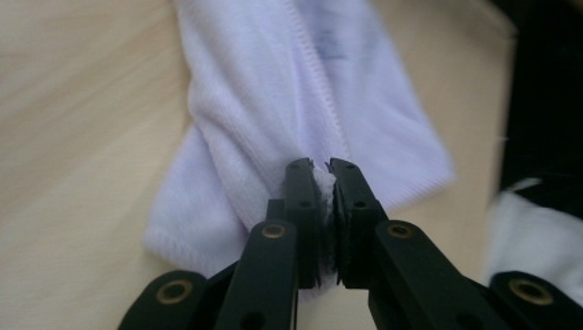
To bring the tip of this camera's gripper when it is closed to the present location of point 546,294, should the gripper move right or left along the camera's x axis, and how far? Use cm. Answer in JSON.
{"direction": "right", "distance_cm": 3.5}

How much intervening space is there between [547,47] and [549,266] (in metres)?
0.243

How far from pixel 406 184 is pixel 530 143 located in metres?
0.350

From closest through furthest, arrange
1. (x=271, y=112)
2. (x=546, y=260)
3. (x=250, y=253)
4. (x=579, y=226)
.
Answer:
(x=250, y=253), (x=271, y=112), (x=546, y=260), (x=579, y=226)

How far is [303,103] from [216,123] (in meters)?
0.047

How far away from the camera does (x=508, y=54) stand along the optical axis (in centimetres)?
33.8

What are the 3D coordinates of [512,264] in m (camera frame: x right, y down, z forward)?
(0.188, 0.085, 0.250)

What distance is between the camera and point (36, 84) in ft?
0.369

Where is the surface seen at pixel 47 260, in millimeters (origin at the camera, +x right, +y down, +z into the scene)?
(-76, 30, 93)

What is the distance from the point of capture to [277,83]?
13.5 centimetres

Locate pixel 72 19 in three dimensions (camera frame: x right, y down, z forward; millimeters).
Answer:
(-95, -63, 129)

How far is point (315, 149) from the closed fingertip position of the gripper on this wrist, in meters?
0.025

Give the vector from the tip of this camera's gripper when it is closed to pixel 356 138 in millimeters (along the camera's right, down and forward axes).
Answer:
(27, -21, 55)

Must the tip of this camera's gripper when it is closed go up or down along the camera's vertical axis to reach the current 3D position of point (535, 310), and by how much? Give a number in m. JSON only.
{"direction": "down", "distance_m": 0.018}

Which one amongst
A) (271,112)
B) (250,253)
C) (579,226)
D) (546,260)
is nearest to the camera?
(250,253)

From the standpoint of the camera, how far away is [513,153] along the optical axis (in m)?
0.424

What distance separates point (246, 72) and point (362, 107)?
82 millimetres

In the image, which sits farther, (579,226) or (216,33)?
(579,226)

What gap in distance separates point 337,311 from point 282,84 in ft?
0.337

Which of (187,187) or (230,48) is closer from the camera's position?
(187,187)

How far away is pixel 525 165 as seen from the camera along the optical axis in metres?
0.423

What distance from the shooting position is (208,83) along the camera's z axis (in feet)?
0.397

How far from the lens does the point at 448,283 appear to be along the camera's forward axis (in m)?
0.054

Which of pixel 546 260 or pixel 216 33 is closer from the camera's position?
pixel 216 33

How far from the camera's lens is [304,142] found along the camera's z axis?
0.131m

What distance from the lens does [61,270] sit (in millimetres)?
93

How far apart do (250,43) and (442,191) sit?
14.4 centimetres
